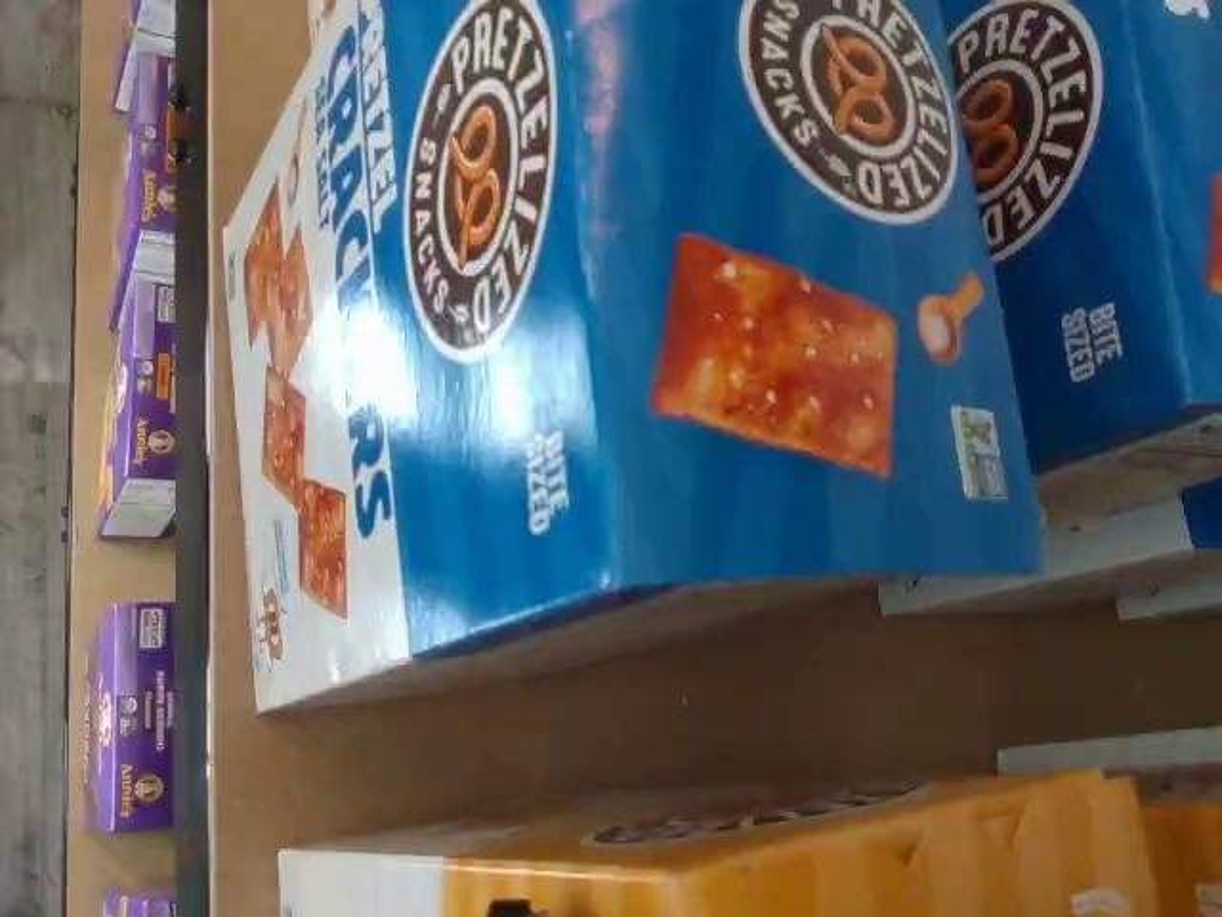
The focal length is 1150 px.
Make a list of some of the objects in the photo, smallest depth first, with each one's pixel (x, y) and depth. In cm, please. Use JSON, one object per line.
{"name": "orange cracker box", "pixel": [1072, 845], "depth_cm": 15.0}
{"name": "blue cracker box", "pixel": [552, 310], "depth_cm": 15.3}
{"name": "blue cracker box", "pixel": [1095, 138], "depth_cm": 21.8}
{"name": "purple box", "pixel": [130, 690], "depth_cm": 71.3}
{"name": "purple box", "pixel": [138, 457], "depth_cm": 75.5}
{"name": "purple box", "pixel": [144, 235], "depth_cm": 80.6}

